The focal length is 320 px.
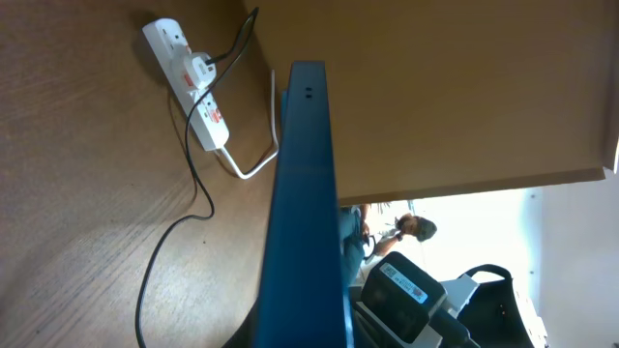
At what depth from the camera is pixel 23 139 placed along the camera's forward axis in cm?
28.4

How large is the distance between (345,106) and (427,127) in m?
0.218

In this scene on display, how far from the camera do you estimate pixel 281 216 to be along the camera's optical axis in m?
0.077

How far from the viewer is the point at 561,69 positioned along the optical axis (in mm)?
683

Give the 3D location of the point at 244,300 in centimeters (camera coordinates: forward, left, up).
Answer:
(56.0, 11.8, -22.4)

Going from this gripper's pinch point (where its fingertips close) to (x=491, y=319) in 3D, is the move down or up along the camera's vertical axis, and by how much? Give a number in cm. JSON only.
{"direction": "down", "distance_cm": 7.6}

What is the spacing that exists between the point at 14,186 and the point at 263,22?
0.668 m

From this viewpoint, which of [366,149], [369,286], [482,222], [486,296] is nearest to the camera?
[369,286]

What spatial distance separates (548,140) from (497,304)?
0.707 metres

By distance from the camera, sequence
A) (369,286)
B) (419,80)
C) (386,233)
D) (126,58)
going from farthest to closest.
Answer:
(386,233) > (419,80) > (126,58) > (369,286)

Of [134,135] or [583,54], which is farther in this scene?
[583,54]

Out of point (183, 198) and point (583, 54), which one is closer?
point (183, 198)

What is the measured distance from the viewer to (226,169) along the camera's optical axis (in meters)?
0.580

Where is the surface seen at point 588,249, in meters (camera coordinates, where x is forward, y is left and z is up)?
(2.618, -2.346, -0.634)

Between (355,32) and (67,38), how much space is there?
23.00 inches

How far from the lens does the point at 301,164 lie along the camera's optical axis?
0.089m

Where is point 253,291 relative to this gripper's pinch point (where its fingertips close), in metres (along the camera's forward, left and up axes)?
(0.497, 0.105, -0.187)

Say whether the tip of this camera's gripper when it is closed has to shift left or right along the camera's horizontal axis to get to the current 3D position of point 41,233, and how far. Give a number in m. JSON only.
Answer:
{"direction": "left", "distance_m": 0.245}

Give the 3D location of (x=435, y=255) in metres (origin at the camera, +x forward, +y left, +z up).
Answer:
(3.021, -1.212, -0.782)

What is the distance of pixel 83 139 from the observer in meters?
0.336

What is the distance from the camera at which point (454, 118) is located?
2.582ft

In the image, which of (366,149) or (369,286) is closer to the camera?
(369,286)

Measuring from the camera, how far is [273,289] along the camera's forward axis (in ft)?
0.205

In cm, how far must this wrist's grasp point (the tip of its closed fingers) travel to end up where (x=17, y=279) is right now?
30.2

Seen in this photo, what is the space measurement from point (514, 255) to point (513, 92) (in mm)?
2706

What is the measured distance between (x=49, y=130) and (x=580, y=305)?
3.828 meters

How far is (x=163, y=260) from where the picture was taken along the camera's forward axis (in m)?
0.407
